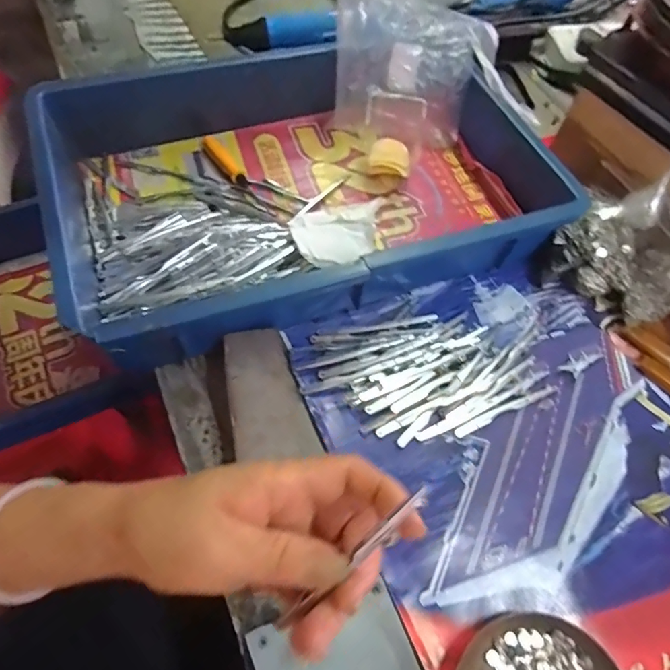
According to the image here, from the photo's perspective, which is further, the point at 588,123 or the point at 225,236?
the point at 588,123

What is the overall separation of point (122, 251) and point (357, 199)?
237mm

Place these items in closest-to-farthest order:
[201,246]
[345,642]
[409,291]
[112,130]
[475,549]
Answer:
1. [345,642]
2. [475,549]
3. [201,246]
4. [409,291]
5. [112,130]

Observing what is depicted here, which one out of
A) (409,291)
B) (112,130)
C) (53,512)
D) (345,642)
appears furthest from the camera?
(112,130)

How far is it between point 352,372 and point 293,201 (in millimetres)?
202

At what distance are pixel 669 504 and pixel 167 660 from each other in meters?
0.450

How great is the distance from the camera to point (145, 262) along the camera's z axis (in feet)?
1.314

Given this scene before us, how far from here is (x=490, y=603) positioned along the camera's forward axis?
12.33 inches

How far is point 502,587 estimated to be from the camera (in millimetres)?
319

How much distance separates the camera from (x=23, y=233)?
0.607 metres

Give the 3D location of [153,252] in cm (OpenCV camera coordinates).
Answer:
(-15.6, -7.1, 40.6)

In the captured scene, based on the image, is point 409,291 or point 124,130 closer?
point 409,291

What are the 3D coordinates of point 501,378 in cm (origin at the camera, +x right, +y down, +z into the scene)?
(14.1, 3.8, 39.8)

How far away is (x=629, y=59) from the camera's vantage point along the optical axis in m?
0.451

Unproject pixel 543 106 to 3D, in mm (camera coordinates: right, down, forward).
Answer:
(261, -286, 603)

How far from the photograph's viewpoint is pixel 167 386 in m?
0.378

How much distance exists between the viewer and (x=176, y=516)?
8.08 inches

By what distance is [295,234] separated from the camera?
41.4cm

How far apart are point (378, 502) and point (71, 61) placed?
662 mm

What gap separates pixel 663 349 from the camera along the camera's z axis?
1.394 feet

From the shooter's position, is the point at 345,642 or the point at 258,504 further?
the point at 345,642

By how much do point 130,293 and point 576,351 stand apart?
15.24 inches

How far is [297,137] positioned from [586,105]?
0.998 feet
